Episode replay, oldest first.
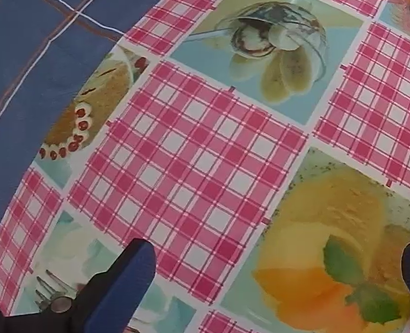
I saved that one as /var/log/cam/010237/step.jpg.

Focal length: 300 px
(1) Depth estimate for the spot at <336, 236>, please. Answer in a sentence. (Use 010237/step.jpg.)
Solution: The z-distance from the camera to the spot at <336, 236> is 164 mm.
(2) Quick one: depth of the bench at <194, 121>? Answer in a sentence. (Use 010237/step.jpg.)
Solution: In camera coordinates, the bench at <194, 121> has a depth of 198 mm.
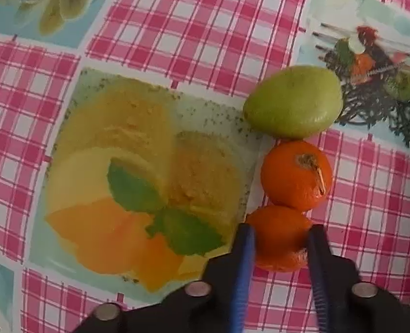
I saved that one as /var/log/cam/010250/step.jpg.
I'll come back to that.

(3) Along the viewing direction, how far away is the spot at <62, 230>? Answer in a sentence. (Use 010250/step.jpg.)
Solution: The range from the camera to the spot at <62, 230> is 149 mm.
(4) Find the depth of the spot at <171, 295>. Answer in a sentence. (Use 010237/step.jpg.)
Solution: Measured from the camera, the spot at <171, 295> is 171 mm away.
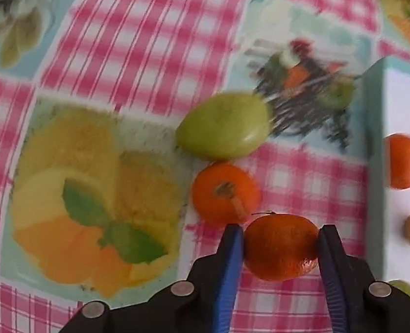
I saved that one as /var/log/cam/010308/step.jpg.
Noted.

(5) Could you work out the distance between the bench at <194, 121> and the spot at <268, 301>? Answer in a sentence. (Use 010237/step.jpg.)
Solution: The distance separating the bench at <194, 121> and the spot at <268, 301> is roughly 122 mm.
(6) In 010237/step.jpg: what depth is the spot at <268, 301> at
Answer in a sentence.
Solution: From where the picture was taken, the spot at <268, 301> is about 161 mm away.
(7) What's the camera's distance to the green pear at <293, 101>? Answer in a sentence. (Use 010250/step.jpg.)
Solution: The range from the camera to the green pear at <293, 101> is 133 mm.
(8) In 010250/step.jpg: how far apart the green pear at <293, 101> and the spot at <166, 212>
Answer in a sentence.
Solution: The spot at <166, 212> lies at a distance from the green pear at <293, 101> of about 84 mm.
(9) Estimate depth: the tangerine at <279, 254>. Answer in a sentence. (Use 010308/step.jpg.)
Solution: The picture puts the tangerine at <279, 254> at a depth of 114 mm.
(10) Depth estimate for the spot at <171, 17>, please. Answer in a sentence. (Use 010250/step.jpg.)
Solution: The camera is separated from the spot at <171, 17> by 170 mm.
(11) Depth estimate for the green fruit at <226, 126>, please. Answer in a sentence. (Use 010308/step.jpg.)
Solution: From the look of it, the green fruit at <226, 126> is 154 mm from the camera.
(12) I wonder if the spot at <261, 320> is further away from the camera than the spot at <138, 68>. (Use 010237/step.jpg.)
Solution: no
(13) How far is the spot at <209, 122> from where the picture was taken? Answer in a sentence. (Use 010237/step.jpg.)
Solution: The spot at <209, 122> lies at roughly 196 mm from the camera.
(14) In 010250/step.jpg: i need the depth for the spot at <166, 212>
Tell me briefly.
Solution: The scene depth at the spot at <166, 212> is 154 mm.
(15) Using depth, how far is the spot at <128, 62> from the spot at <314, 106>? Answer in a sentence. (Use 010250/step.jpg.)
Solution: The estimated distance from the spot at <314, 106> to the spot at <128, 62> is 106 mm.
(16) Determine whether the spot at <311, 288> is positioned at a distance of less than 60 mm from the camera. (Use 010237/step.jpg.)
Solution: no
